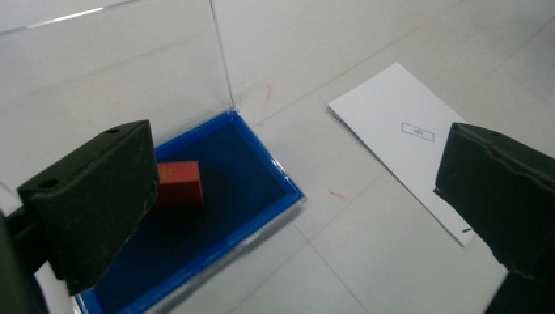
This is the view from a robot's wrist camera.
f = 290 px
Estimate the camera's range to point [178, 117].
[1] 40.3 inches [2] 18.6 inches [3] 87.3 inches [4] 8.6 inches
[4]
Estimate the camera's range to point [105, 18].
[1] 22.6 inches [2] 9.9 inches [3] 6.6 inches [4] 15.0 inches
[2]
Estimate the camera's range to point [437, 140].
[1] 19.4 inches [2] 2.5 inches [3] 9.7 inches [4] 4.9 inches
[3]
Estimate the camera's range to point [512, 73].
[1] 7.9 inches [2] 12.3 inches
[2]
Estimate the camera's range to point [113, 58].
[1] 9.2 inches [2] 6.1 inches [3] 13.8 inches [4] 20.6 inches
[1]
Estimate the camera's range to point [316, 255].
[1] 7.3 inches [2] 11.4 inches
[1]
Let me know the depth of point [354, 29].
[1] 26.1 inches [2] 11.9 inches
[2]
